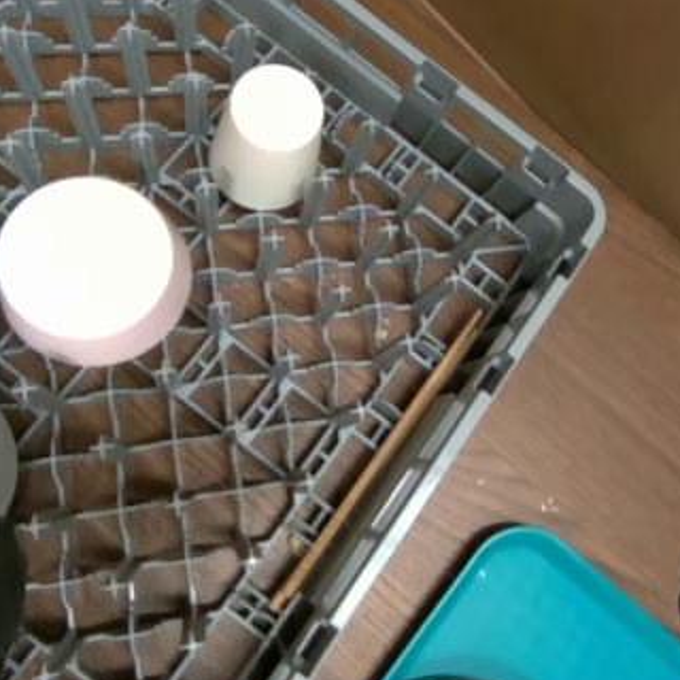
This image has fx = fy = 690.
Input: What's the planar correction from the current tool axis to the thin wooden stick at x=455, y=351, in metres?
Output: right: 0.073 m, then down: 0.177 m
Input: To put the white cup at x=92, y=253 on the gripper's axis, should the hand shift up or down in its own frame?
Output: down
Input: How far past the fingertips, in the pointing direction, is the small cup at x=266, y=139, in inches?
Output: 13.8 in
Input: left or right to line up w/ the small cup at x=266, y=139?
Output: left
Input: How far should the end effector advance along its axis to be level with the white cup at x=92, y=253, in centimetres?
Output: 30.4 cm
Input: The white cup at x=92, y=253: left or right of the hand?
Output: left
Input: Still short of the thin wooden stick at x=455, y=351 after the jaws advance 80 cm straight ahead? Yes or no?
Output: no
